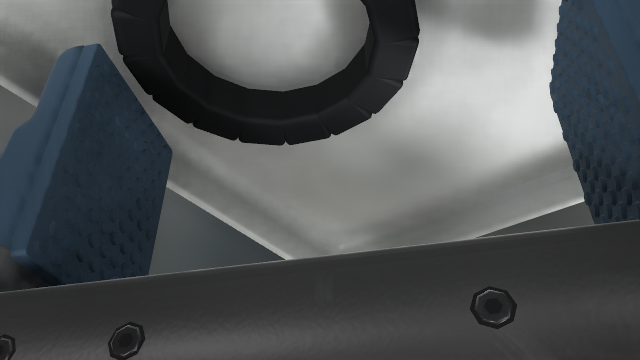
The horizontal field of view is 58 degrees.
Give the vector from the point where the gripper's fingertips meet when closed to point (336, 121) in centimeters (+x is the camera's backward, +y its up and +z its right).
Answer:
(-1.5, -1.0, 0.1)

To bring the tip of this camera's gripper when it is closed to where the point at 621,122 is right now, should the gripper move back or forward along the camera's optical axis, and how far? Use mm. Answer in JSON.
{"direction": "back", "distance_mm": 40}

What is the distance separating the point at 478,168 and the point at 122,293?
0.431 feet

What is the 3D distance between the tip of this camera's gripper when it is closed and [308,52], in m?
0.02

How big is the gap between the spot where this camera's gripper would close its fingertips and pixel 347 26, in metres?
0.01

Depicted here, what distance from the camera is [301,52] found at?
14.2 centimetres

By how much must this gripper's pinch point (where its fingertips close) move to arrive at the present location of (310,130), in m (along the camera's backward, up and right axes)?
(-0.018, -0.012, -0.006)

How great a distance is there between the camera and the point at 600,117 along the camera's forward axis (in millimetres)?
100

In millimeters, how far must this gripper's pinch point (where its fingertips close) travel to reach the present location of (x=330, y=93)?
15

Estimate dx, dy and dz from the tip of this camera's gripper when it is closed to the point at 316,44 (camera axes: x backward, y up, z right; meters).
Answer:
(-0.011, 0.008, -0.004)

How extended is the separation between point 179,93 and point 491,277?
0.10 meters

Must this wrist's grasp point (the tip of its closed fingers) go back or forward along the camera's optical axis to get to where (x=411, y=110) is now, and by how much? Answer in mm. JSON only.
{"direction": "forward", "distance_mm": 30}

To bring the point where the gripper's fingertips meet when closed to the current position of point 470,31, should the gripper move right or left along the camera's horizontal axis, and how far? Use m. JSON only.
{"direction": "right", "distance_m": 0.033}

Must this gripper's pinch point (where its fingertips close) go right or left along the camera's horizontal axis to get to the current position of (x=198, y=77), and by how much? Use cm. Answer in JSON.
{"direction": "left", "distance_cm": 3.3}

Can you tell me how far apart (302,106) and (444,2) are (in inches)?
1.66

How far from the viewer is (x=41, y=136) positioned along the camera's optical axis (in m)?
0.11

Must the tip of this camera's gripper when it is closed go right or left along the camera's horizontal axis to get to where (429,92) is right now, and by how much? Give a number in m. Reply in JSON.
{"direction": "right", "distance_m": 0.026}

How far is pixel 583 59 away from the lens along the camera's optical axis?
4.14 inches

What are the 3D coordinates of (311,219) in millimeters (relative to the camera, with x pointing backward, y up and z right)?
(-204, -14, -3)

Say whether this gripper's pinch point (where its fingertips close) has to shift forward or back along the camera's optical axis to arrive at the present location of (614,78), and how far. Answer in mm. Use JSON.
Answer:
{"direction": "back", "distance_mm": 38}
